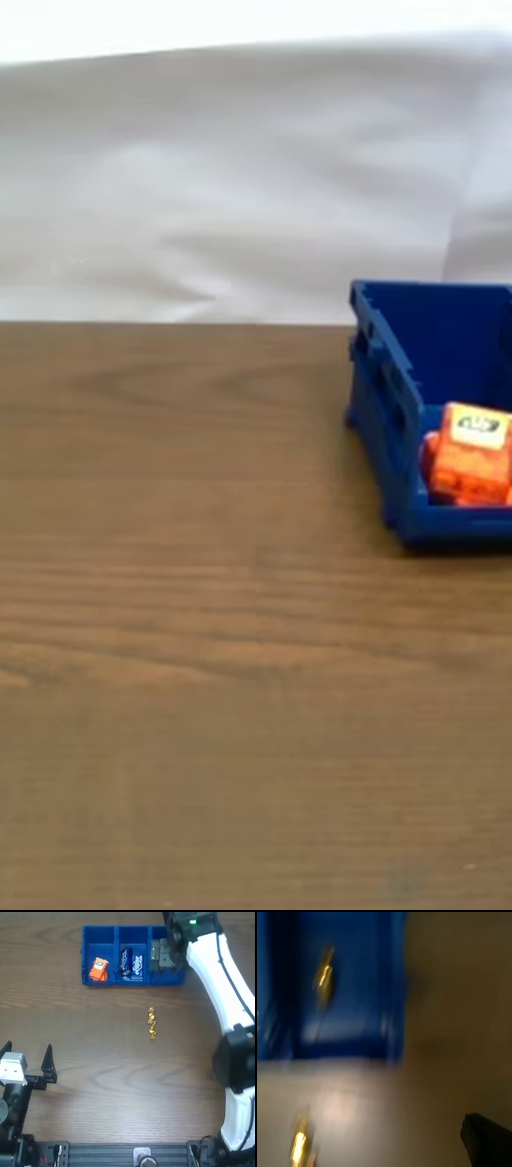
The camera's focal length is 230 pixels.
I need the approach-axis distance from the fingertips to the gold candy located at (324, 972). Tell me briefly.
Something like 6.4 inches.
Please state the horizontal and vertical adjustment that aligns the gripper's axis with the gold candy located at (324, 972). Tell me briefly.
About 1.4 inches to the left and 1.0 inches up.
